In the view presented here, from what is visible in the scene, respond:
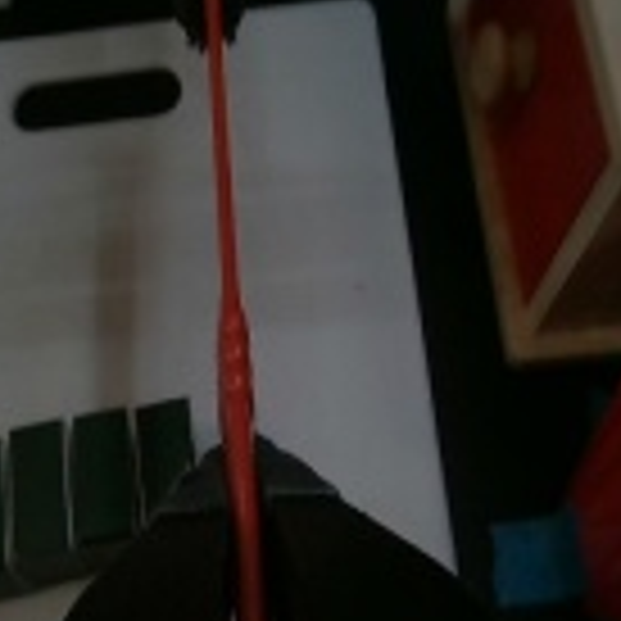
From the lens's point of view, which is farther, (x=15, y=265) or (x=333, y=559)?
(x=15, y=265)

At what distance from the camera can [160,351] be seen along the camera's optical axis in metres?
0.301

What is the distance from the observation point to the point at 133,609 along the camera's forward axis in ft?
0.264

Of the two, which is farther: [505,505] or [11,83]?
[11,83]

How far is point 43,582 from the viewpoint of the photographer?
24.8cm

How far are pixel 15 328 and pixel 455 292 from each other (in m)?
0.193

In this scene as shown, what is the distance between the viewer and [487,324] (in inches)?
12.25

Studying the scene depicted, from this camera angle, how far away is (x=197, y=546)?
3.74 inches

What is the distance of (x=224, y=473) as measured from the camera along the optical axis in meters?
0.116

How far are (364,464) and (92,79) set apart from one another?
194 mm

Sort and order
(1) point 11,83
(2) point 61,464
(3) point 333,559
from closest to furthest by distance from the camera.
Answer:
(3) point 333,559, (2) point 61,464, (1) point 11,83

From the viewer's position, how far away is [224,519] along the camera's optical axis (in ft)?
0.339

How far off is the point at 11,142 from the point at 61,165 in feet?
0.093

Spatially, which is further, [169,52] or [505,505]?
[169,52]

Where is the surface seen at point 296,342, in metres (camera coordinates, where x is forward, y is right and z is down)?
(0.304, -0.006, 0.010)

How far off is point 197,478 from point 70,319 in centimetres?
21.0

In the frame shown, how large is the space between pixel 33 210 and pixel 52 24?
82mm

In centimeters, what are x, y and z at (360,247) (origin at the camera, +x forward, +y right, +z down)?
(32.2, 2.1, -2.0)

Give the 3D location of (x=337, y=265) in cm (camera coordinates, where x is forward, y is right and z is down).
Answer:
(31.8, 1.1, -1.4)

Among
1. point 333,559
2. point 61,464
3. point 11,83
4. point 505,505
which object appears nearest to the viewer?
point 333,559

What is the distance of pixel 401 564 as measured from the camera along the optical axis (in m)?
0.091

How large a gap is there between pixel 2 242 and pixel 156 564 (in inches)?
10.39

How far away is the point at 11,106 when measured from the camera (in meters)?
0.341
